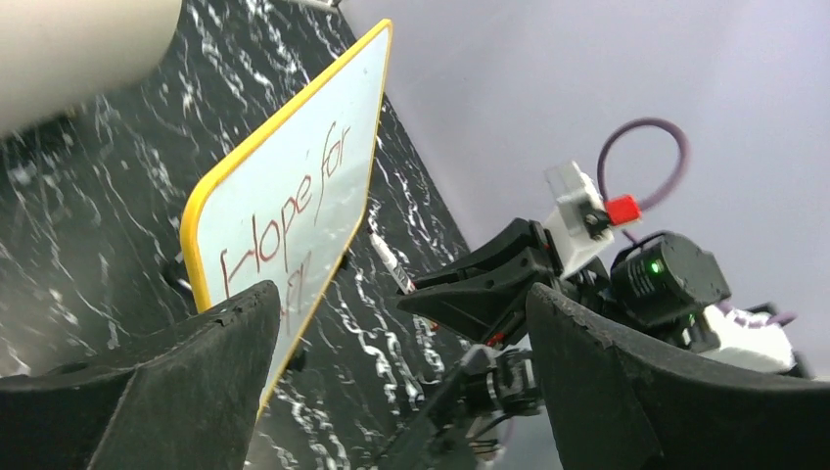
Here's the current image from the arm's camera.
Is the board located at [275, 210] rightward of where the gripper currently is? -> Nope.
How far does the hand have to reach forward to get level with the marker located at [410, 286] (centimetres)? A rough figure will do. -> The marker located at [410, 286] is 11 cm ahead.
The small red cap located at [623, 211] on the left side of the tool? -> Nope.
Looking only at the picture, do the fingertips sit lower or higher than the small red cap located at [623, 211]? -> The fingertips are lower in the picture.
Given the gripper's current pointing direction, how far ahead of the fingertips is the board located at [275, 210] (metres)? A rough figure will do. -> 0.12 m or so.
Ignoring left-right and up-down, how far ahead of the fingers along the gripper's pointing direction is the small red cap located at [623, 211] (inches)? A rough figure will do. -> I'd say 4 in.
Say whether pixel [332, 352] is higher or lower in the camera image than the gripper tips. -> Pixel [332, 352] is lower in the camera image.
